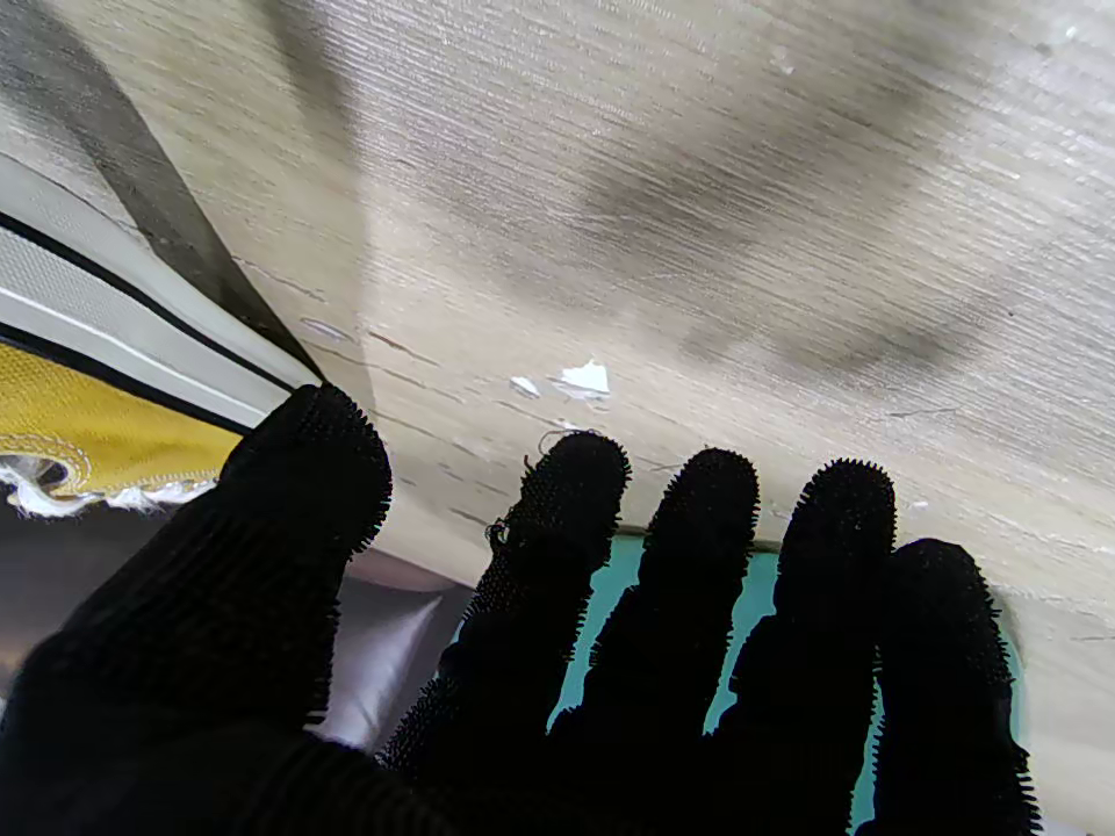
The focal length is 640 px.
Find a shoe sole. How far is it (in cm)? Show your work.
Pixel: (29, 274)
Endpoints: (38, 355), (92, 207)
Span in the image = √((92 − 38)² + (355 − 207)²) = 158 px
Actual span ≈ 3.4 cm
Distance from the camera = focal length × actual span ÷ span in the image = 640 × 3.4 ÷ 158 = 13.8 cm
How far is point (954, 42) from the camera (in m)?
0.07
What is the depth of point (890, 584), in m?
0.10
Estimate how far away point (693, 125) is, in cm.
9.8
